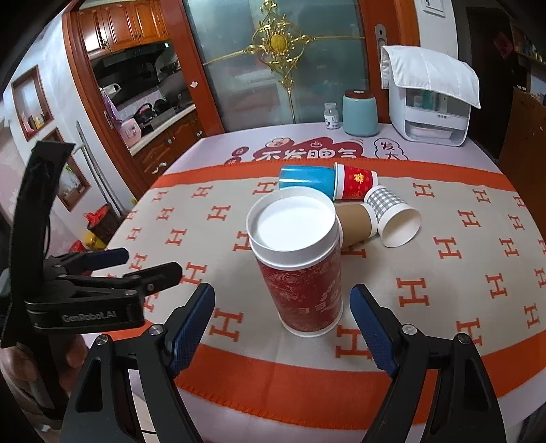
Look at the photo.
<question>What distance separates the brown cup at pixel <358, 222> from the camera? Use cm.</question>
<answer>27.8 cm</answer>
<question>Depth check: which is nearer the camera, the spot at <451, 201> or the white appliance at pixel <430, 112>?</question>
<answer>the spot at <451, 201></answer>
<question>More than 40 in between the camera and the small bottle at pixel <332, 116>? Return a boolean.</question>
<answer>false</answer>
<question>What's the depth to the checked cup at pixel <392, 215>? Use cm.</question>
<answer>25.6 cm</answer>
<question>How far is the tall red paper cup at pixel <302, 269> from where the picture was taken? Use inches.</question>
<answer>5.4 in</answer>
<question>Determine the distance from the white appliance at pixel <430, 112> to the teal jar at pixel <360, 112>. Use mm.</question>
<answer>213 mm</answer>
